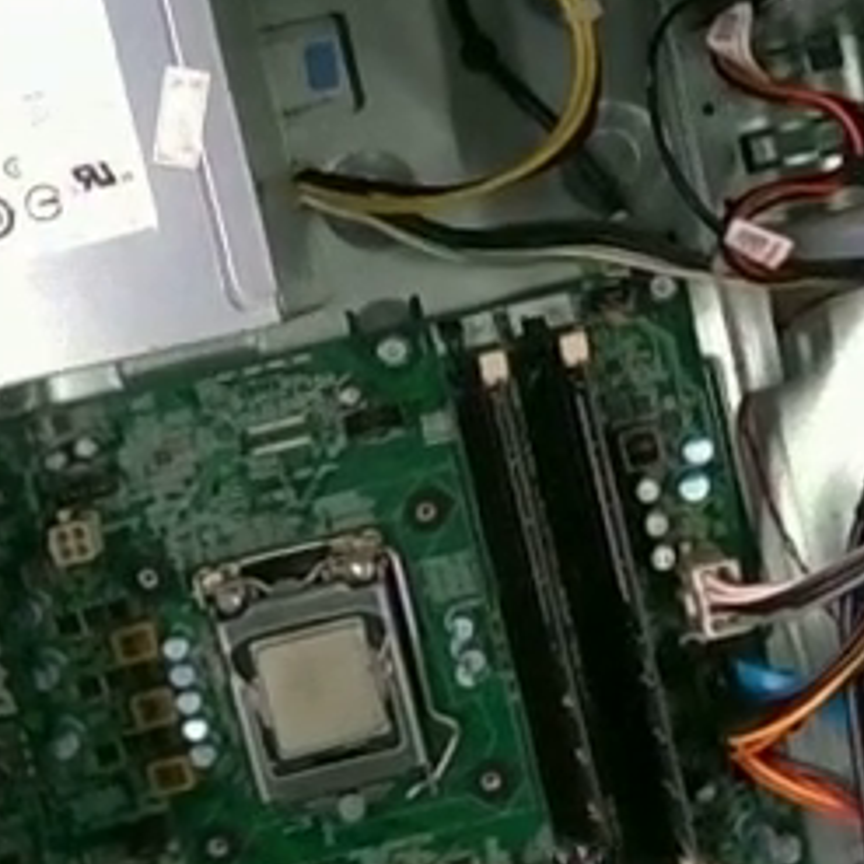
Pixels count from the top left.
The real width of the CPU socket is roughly 47 millimeters.
